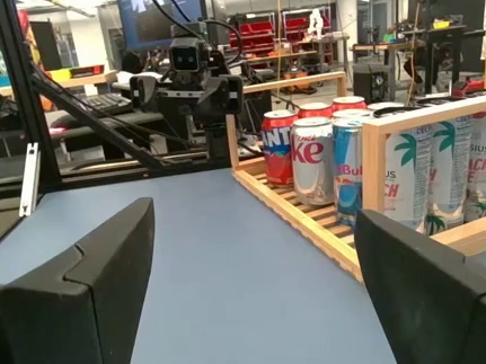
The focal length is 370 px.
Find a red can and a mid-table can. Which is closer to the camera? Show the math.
Red can: pixel (279, 120), depth ≈ 59.8 cm
Mid-table can: pixel (346, 126), depth ≈ 42.8 cm
Compare the depths: 42.8 < 59.8
Answer: mid-table can
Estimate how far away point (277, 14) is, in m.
4.908
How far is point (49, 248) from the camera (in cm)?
51.6
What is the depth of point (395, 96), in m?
5.011
